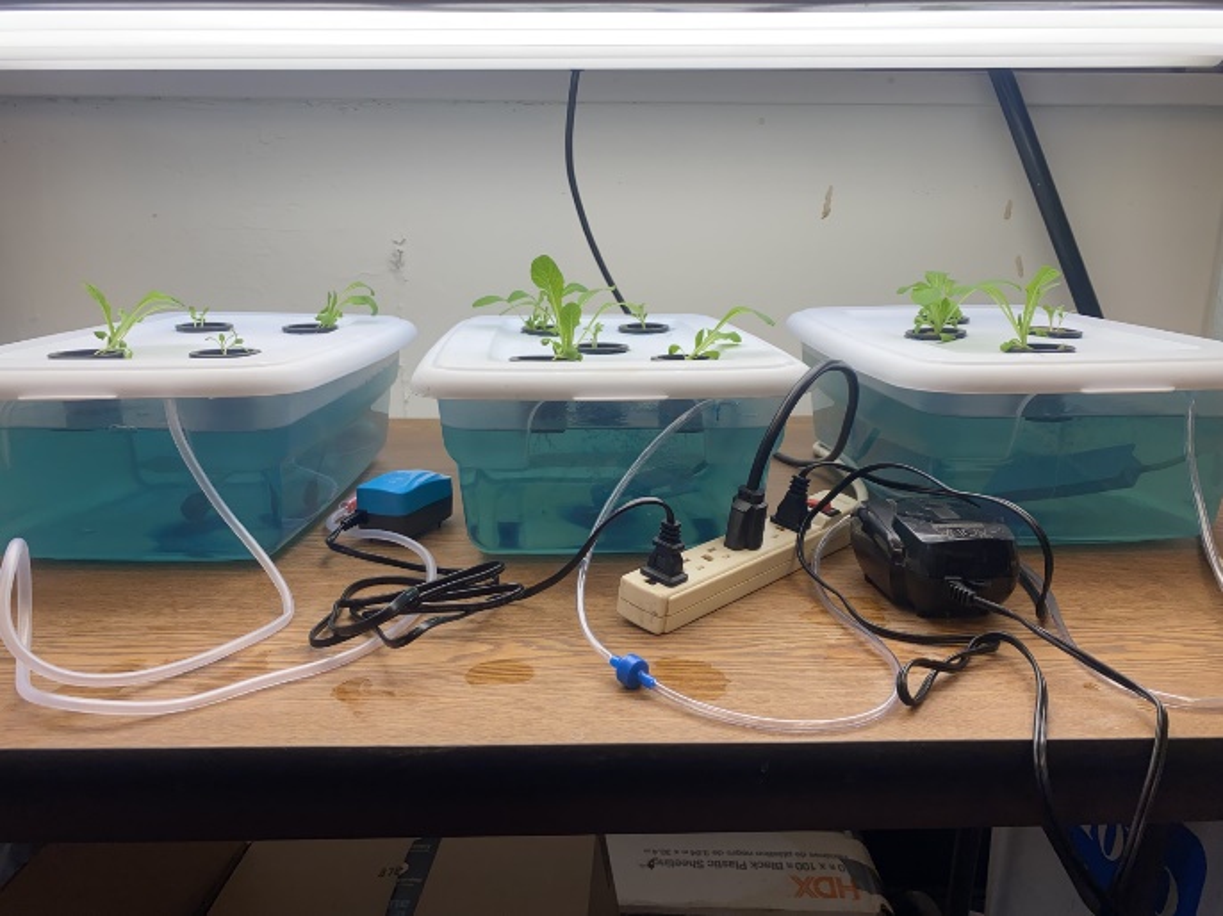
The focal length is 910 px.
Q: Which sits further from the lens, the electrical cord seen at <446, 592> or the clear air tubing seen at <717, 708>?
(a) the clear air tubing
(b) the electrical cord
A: b
